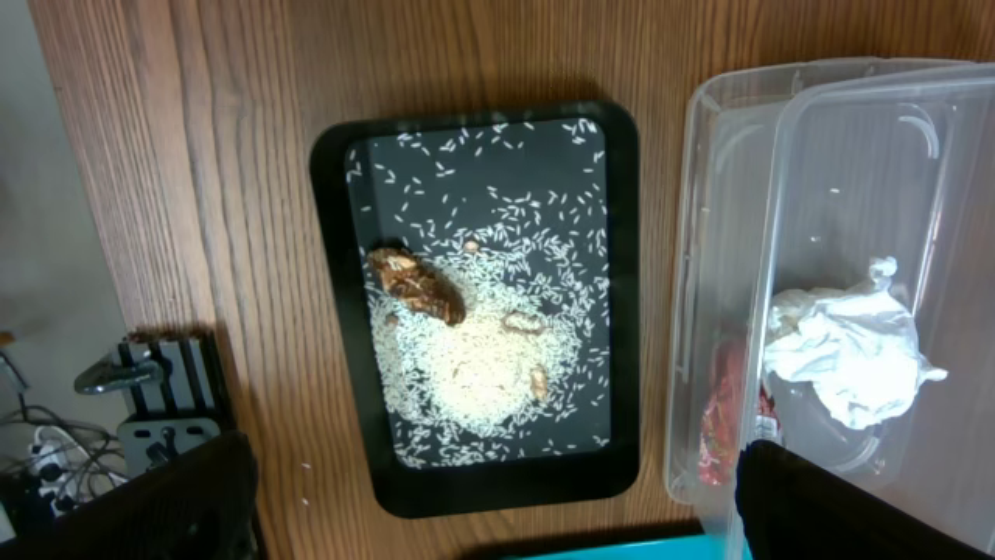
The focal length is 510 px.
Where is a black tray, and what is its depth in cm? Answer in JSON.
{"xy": [585, 475], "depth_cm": 39.3}
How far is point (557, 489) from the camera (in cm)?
39.0
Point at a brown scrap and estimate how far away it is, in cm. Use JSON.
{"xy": [415, 285], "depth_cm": 32.6}
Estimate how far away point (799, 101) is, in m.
0.220
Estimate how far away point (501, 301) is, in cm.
34.7
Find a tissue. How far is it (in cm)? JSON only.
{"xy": [841, 333], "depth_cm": 31.0}
